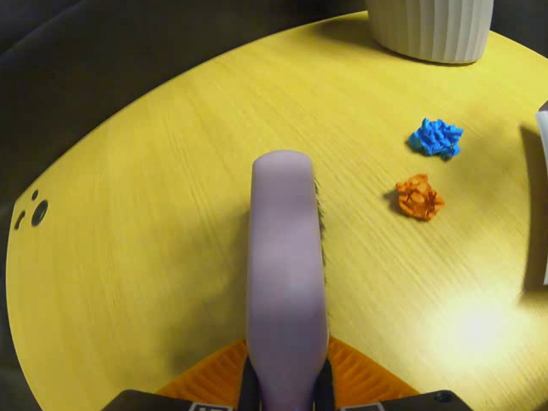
farther target (the blue paper wad at <437, 136>, the small broom at <288, 260>) = blue paper wad
more distant of the orange paper wad at <418, 198> / the counter at <148, 244> = counter
farther item, point <196, 157> vs point <357, 387> = point <196, 157>
